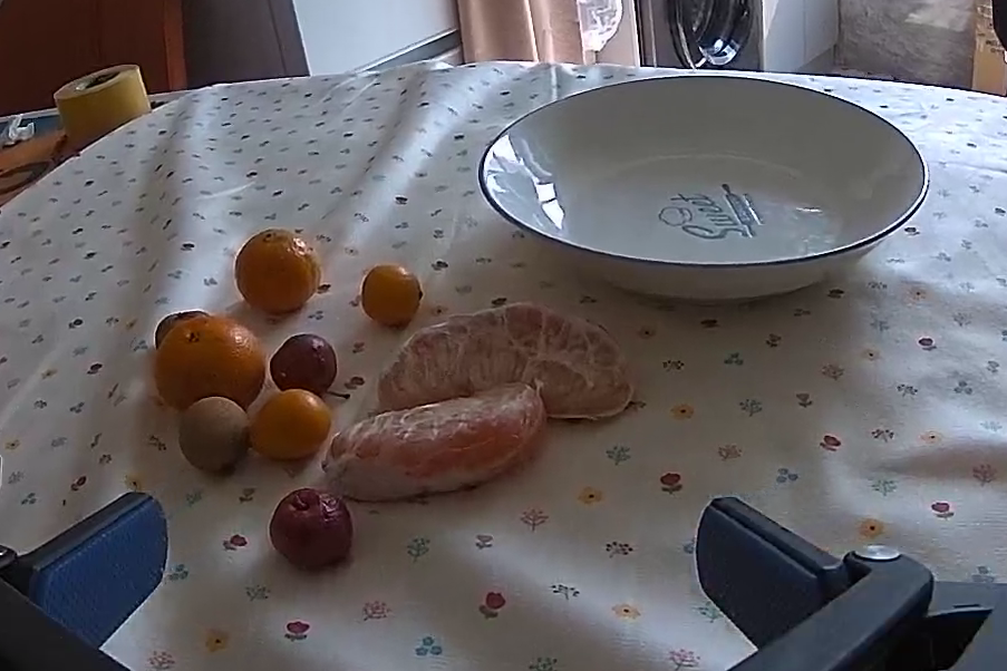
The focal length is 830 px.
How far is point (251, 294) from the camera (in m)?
0.367
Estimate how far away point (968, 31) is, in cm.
219.3
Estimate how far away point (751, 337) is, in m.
0.299
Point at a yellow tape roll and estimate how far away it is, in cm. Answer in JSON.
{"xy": [103, 100], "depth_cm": 64.6}
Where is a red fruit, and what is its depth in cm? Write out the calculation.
Location: (313, 528)
Opposite edges: (311, 489), (311, 570)
Apparent size = 570 - 489 = 81 px
True size ~ 2.5 cm
Distance = focal length * true size / apparent size = 830 * 2.5 / 81 = 25.6 cm
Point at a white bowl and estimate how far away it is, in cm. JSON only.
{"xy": [685, 186], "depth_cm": 40.2}
